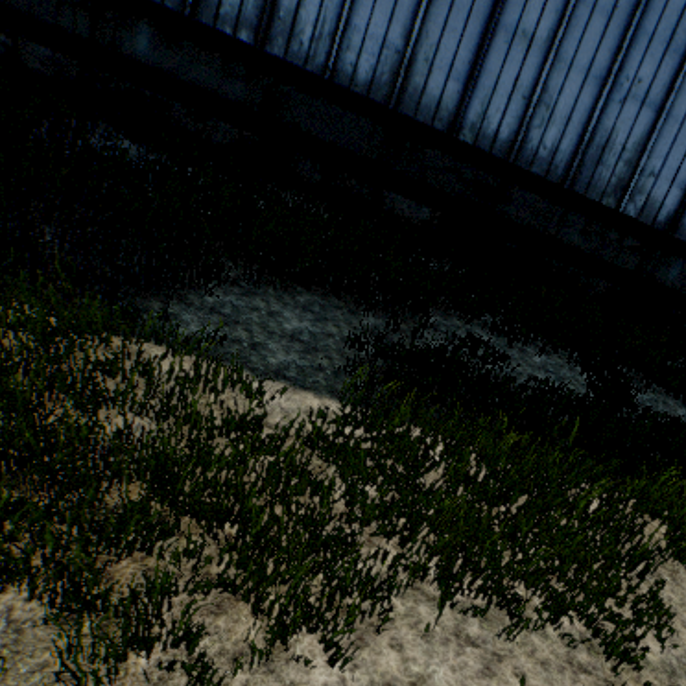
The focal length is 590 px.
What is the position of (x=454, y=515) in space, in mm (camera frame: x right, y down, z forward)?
(1075, 1673, 5394)

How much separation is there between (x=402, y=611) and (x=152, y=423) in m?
2.73

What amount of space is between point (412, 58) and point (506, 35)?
81.6 inches

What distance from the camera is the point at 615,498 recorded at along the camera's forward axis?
19.8 ft

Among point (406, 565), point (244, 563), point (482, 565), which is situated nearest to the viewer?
point (244, 563)

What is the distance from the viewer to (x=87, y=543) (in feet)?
13.0

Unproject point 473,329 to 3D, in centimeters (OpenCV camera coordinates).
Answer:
(229, -19, 1018)

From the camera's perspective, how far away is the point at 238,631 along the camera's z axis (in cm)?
376

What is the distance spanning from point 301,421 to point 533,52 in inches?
443

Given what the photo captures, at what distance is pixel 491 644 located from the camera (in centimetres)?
417

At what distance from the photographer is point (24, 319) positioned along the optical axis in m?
5.97

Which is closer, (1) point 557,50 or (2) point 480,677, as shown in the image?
(2) point 480,677

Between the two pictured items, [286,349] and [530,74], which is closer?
[286,349]

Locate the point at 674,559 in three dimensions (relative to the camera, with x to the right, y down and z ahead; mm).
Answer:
(3649, 2386, 5768)

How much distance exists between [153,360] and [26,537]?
2.28 meters

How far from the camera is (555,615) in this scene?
14.6ft

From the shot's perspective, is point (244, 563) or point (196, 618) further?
point (244, 563)

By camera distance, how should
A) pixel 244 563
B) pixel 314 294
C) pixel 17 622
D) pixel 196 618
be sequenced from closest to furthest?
pixel 17 622 < pixel 196 618 < pixel 244 563 < pixel 314 294

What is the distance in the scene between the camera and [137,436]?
206 inches

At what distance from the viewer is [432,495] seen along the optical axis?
5.28 meters

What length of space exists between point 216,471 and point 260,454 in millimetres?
408

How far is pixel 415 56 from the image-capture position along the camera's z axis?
13.6 meters

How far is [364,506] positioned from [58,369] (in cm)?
276
